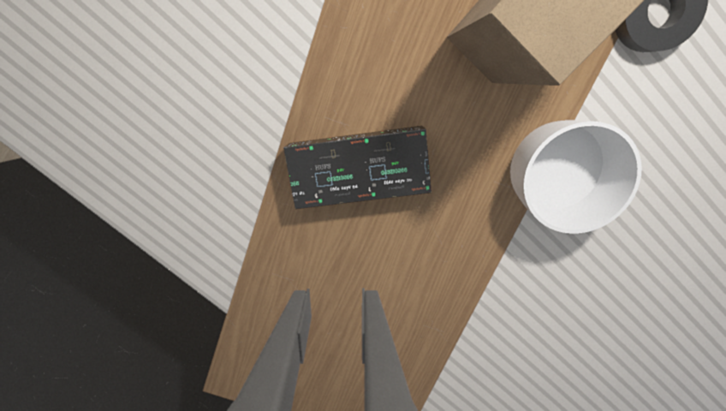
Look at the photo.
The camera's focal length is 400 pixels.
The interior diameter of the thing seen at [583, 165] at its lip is 98 millimetres.
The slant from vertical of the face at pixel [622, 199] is 3°.
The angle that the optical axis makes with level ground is 72°.
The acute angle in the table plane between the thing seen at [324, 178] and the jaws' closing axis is 7°.
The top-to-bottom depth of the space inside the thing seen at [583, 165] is 50 millimetres.
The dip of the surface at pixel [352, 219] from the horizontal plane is 0°.
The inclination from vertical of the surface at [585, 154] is 90°.
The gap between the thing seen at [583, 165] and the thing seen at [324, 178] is 83 millimetres.
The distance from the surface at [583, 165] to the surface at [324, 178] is 265 millimetres.
